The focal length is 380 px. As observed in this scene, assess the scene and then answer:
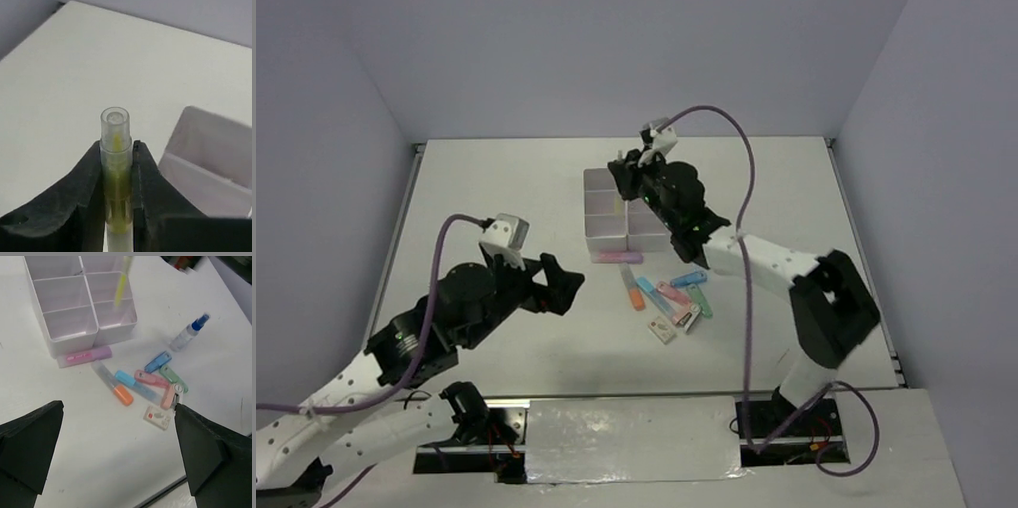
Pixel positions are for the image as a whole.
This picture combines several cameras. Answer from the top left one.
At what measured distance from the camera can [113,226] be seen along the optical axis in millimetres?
139

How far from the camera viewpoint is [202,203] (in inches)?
14.54

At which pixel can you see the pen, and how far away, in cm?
(115, 127), 11.8 cm

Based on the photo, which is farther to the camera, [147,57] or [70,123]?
[147,57]

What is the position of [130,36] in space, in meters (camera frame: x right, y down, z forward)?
(0.008, -0.158, 0.655)

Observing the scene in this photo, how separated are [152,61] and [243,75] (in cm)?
14.8

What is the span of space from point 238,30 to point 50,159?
0.336m

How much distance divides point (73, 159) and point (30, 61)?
253 millimetres

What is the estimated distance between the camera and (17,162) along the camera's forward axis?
1.779ft

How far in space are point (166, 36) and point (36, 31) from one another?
0.892 ft

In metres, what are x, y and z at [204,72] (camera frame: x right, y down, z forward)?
(0.119, -0.081, 0.560)

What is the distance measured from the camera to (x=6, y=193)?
1.686 feet

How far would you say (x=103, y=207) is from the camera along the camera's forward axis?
0.422 ft

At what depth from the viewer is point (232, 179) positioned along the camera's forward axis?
1.262ft

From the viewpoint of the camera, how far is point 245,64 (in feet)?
1.799

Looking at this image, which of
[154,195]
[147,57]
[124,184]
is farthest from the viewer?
[147,57]

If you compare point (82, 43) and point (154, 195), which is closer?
point (154, 195)

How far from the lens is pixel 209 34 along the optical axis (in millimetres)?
599
